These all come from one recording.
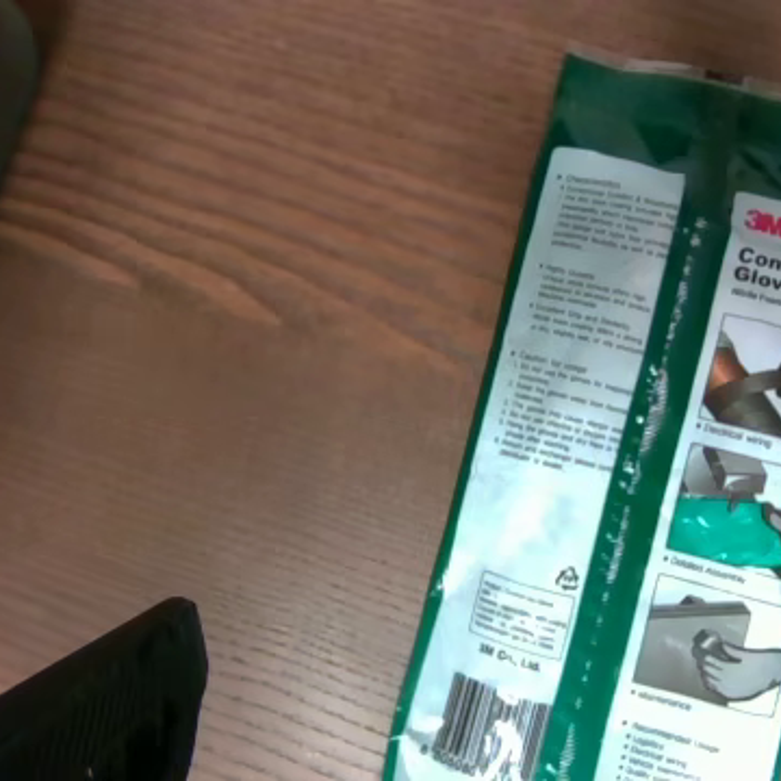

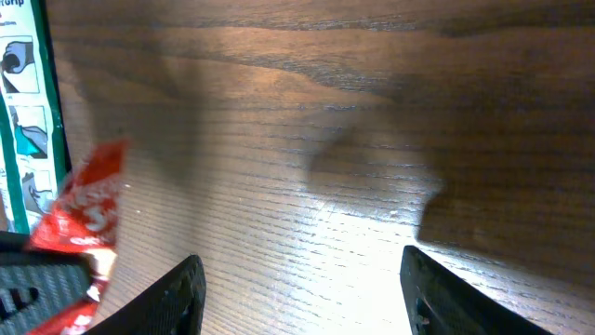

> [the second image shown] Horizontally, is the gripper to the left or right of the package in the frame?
right
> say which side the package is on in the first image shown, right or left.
right
